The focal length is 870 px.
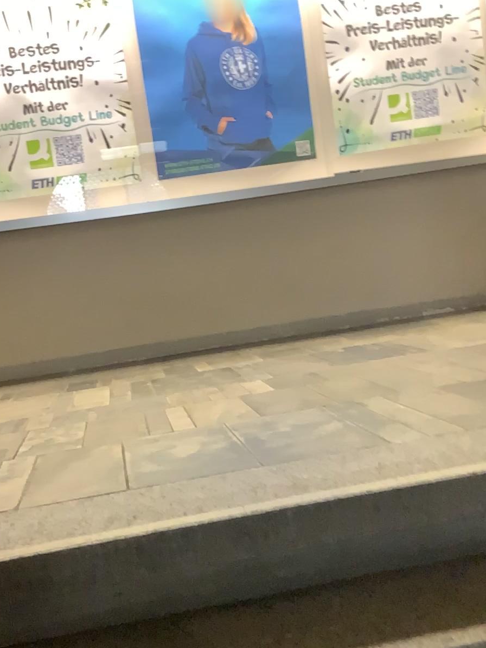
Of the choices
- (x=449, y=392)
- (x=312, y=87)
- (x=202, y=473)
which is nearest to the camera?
(x=202, y=473)

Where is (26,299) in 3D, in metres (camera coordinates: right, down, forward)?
(-1.11, -0.13, 4.46)

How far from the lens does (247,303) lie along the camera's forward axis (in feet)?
15.2

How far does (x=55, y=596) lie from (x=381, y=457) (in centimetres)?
67

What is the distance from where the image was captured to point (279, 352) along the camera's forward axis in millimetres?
4166

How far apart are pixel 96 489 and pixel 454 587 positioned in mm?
743

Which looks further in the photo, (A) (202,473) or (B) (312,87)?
(B) (312,87)

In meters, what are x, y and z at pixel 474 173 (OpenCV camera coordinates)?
(1.25, -0.81, 4.79)

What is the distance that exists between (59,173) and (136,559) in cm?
329

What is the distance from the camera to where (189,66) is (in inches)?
178

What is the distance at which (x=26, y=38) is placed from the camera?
437 centimetres

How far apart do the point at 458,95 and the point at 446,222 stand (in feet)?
2.16

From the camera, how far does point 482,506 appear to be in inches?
60.1

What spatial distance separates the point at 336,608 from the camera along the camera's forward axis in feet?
4.54

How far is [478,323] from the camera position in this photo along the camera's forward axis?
3.97m

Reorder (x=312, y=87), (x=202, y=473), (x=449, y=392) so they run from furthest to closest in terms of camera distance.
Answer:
(x=312, y=87) → (x=449, y=392) → (x=202, y=473)

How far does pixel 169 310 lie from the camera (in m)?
4.58

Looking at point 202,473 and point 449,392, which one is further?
point 449,392

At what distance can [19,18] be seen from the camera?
4.36 meters

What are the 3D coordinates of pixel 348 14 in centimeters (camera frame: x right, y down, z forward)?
(54, -160, 461)

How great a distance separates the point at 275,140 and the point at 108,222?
3.18 ft

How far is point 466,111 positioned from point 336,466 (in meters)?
3.51
